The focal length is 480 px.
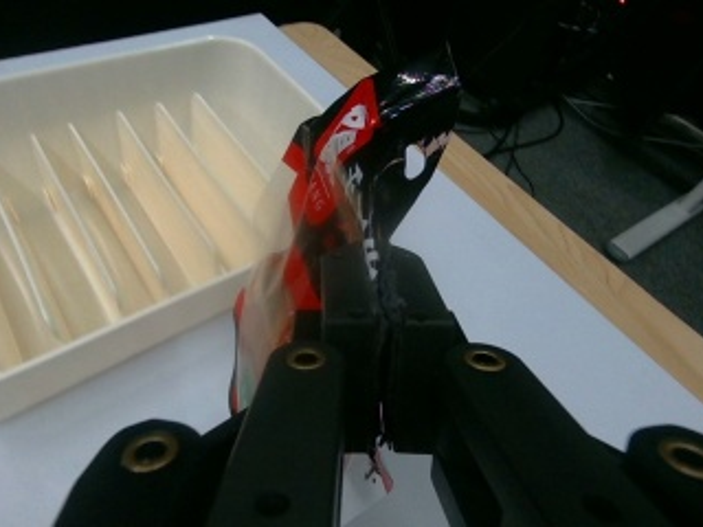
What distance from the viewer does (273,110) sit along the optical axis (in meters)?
0.305

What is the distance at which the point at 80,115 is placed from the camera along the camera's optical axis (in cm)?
27.0

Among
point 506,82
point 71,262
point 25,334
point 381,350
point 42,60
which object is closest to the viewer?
point 381,350

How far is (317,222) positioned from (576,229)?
1.415 metres

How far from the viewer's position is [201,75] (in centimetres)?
30.4

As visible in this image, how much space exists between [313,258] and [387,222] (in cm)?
2.0

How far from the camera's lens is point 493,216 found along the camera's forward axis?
413 mm

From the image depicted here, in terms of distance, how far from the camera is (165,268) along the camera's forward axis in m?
0.287

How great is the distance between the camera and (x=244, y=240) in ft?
0.951

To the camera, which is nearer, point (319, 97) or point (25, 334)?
point (25, 334)

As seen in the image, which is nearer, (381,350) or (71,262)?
(381,350)

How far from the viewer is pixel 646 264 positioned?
52.62 inches

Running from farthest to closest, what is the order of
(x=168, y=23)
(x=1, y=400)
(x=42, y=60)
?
(x=168, y=23), (x=42, y=60), (x=1, y=400)

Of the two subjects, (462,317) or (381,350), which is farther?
(462,317)

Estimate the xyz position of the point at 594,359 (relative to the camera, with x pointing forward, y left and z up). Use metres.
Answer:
(0.322, -0.158, -0.062)

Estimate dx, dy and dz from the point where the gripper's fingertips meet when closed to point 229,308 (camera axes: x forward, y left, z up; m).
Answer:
(0.172, 0.075, -0.021)

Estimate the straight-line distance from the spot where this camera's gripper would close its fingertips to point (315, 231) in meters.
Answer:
0.018

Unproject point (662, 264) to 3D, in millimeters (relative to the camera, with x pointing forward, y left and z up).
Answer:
(1348, -841, -3)

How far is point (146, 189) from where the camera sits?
1.026 ft

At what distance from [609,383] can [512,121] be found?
1490 millimetres

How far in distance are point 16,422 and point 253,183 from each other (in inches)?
7.07

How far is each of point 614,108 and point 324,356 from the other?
2.023 meters

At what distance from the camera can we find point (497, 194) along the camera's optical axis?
0.434 m

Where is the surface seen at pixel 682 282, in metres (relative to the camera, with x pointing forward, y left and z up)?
(1.324, -0.877, -0.050)

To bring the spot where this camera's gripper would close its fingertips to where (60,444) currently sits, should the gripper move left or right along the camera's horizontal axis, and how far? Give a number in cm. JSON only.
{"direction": "left", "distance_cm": 14.2}

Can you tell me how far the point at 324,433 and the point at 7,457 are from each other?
0.231 m

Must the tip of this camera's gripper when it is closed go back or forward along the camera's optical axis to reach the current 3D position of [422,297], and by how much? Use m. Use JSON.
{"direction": "back", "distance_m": 0.026}
